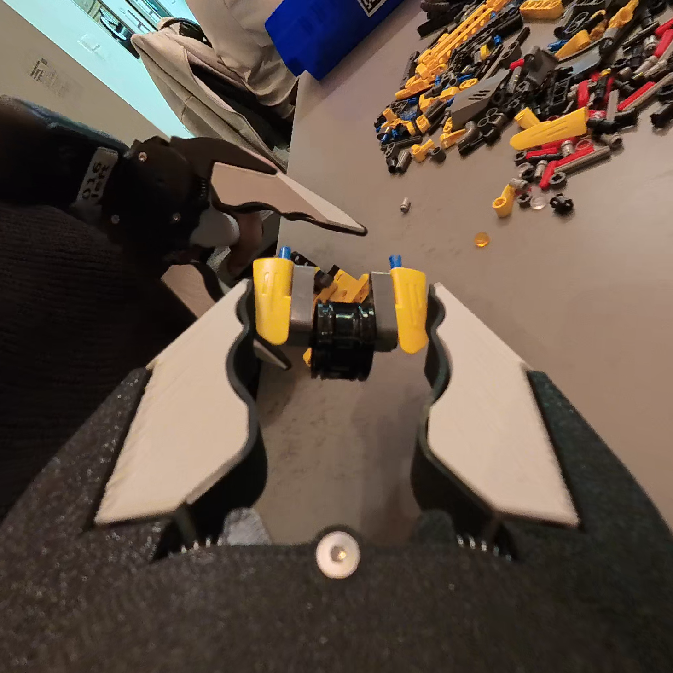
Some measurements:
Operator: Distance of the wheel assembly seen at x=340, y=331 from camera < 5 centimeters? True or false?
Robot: False
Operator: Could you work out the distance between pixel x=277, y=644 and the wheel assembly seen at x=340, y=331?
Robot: Approximately 9.3 centimeters
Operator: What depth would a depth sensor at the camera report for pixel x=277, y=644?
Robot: Approximately 4.6 centimeters
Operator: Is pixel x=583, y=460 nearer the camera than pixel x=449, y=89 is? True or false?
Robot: True
